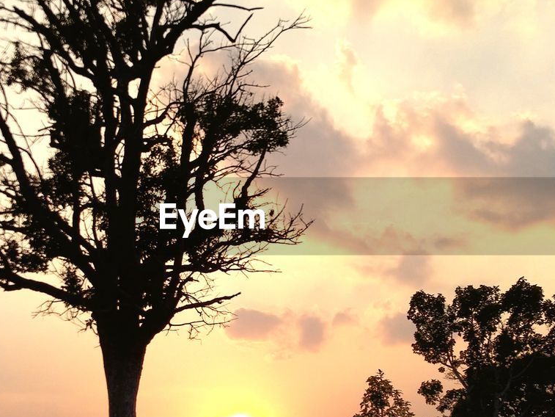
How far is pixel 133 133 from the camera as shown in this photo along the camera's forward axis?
56.7ft

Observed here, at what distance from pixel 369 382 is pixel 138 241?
33.0m

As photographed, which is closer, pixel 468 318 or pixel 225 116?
pixel 225 116

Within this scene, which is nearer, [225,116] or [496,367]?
[225,116]

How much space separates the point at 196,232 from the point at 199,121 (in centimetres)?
297

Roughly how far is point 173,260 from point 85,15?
659cm

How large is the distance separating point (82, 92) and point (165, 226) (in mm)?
4049

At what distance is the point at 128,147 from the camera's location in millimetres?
17283

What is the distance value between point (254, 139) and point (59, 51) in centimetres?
543

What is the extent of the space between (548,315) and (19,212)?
132 ft

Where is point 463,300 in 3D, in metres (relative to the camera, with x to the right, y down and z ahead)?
(12.67, 6.26, 48.46)

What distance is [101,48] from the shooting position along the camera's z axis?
58.4 ft

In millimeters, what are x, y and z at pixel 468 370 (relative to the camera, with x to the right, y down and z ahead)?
(12908, 10952, 48190)

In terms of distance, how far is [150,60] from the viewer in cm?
1767

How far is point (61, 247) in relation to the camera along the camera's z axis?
17.5 meters

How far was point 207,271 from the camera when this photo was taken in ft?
59.1

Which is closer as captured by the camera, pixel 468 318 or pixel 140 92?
pixel 140 92

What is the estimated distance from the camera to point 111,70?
17.7 m

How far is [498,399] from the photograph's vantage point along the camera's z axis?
47055 millimetres

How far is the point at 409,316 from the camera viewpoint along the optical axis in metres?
49.6

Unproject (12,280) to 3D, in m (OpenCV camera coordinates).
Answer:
(-6.55, 1.76, 17.50)
